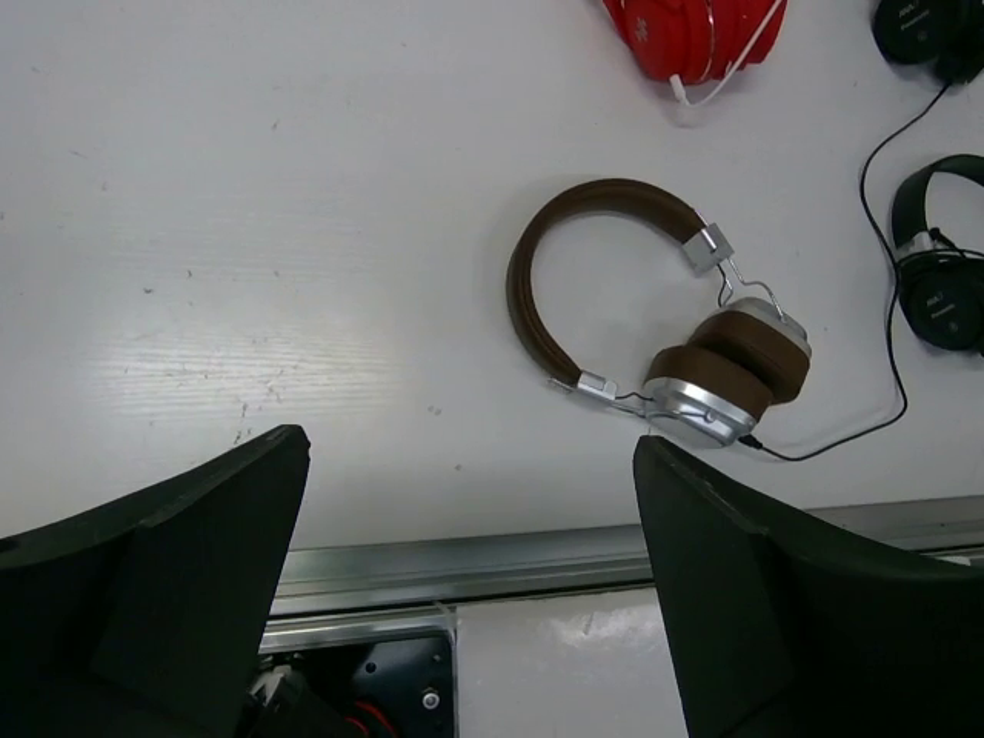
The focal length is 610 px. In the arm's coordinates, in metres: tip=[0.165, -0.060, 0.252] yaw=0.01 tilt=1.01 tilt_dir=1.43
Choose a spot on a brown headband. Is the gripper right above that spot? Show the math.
Brown headband: pixel (634, 199)
Going straight down, the gripper lands at: (396, 440)
Gap right in the picture ~ 0.157 m
Gap up in the picture ~ 0.166 m
Picture right, in the arm's axes = (cos(yaw), sin(yaw)) = (cos(0.01), sin(0.01)) = (1.000, 0.010)
Picture up, in the arm's axes = (-sin(yaw), cos(yaw)) = (-0.010, 1.000)
Move = gap right * picture right + gap up * picture up = 0.157 * (1.000, 0.010) + 0.166 * (-0.010, 1.000) = (0.155, 0.168) m
Target = tip + move = (0.165, -0.060) + (0.155, 0.168) = (0.320, 0.108) m
Length of the move = sqrt(0.155**2 + 0.168**2) = 0.229 m
Lined up (within 0.02 m)? 0.229 >= 0.02, so no
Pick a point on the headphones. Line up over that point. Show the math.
Headphones: pixel (743, 365)
Going straight down, the gripper lands at: (396, 440)
Gap right in the picture ~ 0.210 m
Gap up in the picture ~ 0.048 m
Picture right, in the arm's axes = (cos(yaw), sin(yaw)) = (cos(0.01), sin(0.01)) = (1.000, 0.010)
Picture up, in the arm's axes = (-sin(yaw), cos(yaw)) = (-0.010, 1.000)
Move = gap right * picture right + gap up * picture up = 0.210 * (1.000, 0.010) + 0.048 * (-0.010, 1.000) = (0.210, 0.050) m
Target = tip + move = (0.165, -0.060) + (0.210, 0.050) = (0.375, -0.010) m
Length of the move = sqrt(0.210**2 + 0.050**2) = 0.216 m
Lined up before the move (within 0.02 m)? 0.216 >= 0.02, so no
